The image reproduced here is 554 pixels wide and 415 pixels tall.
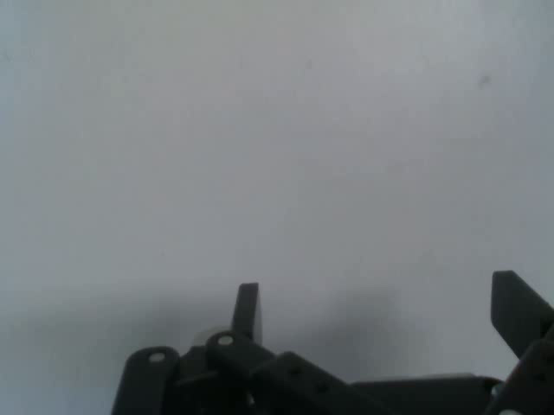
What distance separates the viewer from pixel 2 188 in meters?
0.26
